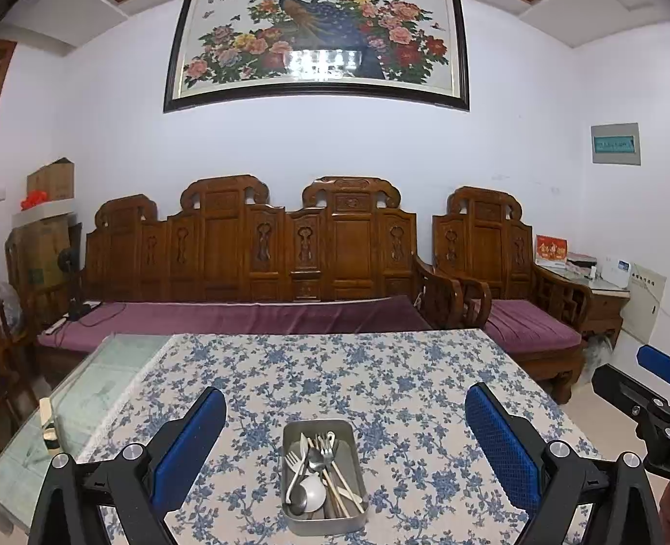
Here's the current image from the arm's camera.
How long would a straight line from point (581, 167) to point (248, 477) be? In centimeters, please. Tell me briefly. Straight-line distance, point (581, 167) to point (248, 477): 253.5 cm.
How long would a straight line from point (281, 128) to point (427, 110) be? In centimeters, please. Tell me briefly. Straight-line distance, point (281, 128) to point (427, 110): 82.9 cm.
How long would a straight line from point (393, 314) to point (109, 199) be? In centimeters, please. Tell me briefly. Straight-line distance, point (393, 314) to point (109, 199): 188.1 cm.
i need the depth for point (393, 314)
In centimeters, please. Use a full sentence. In this image, the depth of point (393, 314) is roughly 136.3 cm.
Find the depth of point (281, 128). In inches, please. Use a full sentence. From the lens, point (281, 128) is about 58.7 in away.
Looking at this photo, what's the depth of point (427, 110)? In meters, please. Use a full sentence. Point (427, 110) is at a depth of 1.485 m.
